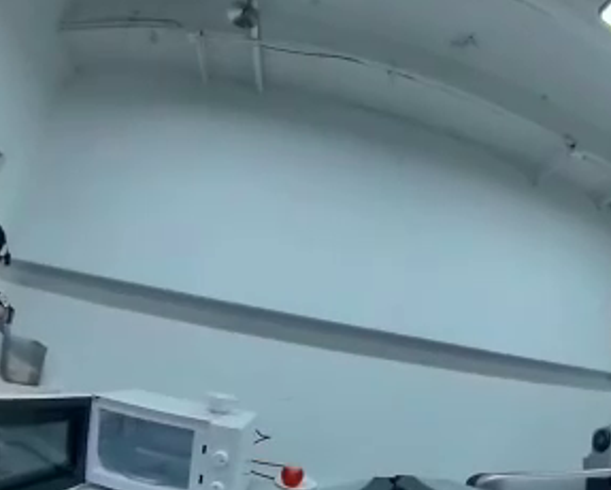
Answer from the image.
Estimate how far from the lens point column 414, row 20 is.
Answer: around 1923 mm
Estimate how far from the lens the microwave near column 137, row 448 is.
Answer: around 955 mm
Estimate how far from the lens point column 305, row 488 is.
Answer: around 932 mm
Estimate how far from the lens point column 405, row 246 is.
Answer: around 2050 mm
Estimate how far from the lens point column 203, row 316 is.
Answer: around 2017 mm
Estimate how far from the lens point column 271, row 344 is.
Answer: around 1944 mm
